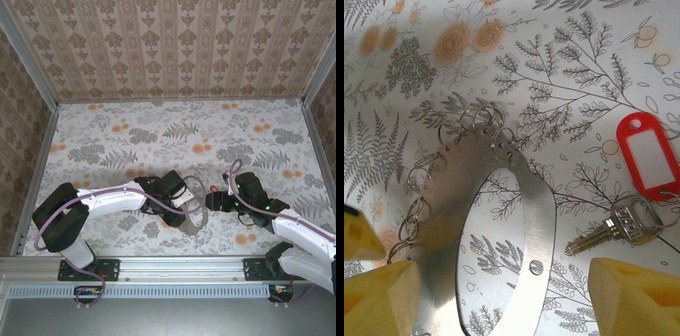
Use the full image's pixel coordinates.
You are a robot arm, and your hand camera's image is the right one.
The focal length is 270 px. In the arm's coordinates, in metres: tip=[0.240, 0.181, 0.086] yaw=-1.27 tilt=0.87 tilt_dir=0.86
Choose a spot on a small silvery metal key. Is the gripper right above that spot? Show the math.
Small silvery metal key: pixel (617, 227)
Going straight down, the gripper lands at: (573, 259)
Offset right in the picture ≈ 0.026 m
Offset up in the picture ≈ 0.017 m
Picture right, in the arm's axes = (cos(yaw), sin(yaw)) = (cos(-1.27), sin(-1.27)) = (0.296, -0.955)
Picture up, in the arm's axes = (-sin(yaw), cos(yaw)) = (0.955, 0.296)
Move = offset right * picture right + offset up * picture up = 0.026 * (0.296, -0.955) + 0.017 * (0.955, 0.296) = (0.024, -0.020) m
New position = tip + move = (0.240, 0.181) + (0.024, -0.020) = (0.264, 0.161) m
Distance to move = sqrt(0.024^2 + (-0.020)^2) = 0.031 m
Lined up (within 0.02 m)? 0.031 >= 0.02, so no
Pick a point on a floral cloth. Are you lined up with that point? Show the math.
Floral cloth: pixel (589, 56)
Going straight down, the gripper lands at: (573, 259)
Offset right in the picture ≈ 0.022 m
Offset up in the picture ≈ 0.123 m
Picture right, in the arm's axes = (cos(yaw), sin(yaw)) = (cos(-1.27), sin(-1.27)) = (0.296, -0.955)
Picture up, in the arm's axes = (-sin(yaw), cos(yaw)) = (0.955, 0.296)
Move = offset right * picture right + offset up * picture up = 0.022 * (0.296, -0.955) + 0.123 * (0.955, 0.296) = (0.124, 0.015) m
New position = tip + move = (0.240, 0.181) + (0.124, 0.015) = (0.364, 0.196) m
Distance to move = sqrt(0.124^2 + 0.015^2) = 0.125 m
Lined up (within 0.02 m)? 0.125 >= 0.02, so no
